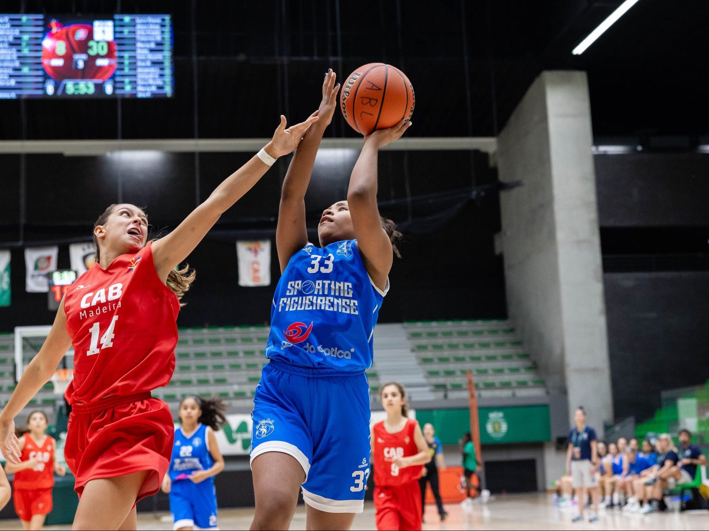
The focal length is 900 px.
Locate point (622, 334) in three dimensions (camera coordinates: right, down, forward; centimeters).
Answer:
(651, 168, 2177)

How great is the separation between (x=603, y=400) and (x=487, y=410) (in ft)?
8.46

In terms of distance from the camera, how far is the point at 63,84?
48.8ft

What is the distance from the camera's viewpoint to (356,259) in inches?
148

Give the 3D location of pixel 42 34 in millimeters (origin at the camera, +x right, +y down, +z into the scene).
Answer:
(-5113, -3796, 14933)

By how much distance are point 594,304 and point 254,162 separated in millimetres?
17856

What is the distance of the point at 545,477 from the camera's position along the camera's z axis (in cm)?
2069

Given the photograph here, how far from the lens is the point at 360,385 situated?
3.62m

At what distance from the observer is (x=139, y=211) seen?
3.78 metres

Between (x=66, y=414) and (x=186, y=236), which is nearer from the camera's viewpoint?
(x=186, y=236)

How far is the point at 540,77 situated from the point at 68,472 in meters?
13.2

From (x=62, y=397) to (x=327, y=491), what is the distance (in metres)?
17.8

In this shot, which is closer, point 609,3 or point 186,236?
point 186,236

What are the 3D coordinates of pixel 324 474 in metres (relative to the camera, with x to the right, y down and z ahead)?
(-0.11, 0.80, 3.44)

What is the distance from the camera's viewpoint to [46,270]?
63.9 feet

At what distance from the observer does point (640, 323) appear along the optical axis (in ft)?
71.6

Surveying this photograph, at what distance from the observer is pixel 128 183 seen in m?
23.7

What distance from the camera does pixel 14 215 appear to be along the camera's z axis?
76.9 ft

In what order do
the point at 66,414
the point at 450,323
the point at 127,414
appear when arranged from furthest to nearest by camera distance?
1. the point at 450,323
2. the point at 66,414
3. the point at 127,414

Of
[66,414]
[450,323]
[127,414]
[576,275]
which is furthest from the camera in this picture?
[450,323]

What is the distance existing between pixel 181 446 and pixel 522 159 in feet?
51.6

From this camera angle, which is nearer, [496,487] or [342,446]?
[342,446]

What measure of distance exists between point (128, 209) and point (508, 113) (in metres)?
20.1
